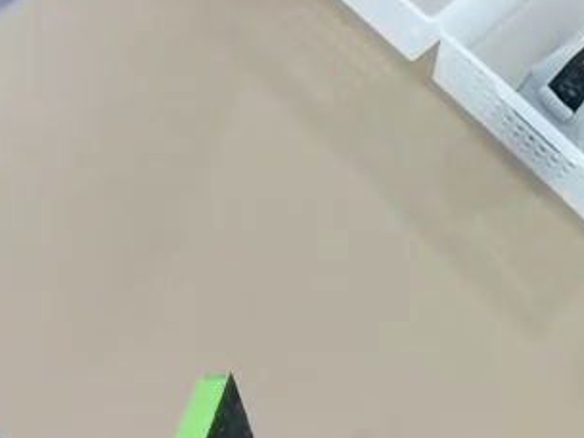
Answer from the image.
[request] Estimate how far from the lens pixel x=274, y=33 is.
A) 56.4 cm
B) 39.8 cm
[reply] A
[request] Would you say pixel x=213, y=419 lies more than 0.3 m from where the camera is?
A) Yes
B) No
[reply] B
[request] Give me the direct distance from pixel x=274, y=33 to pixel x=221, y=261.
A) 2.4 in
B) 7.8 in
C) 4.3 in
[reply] B
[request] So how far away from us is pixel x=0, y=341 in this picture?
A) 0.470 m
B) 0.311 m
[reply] A
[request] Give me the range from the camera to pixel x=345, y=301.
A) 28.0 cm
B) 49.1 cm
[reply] B
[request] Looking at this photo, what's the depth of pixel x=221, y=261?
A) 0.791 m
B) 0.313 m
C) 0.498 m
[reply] C
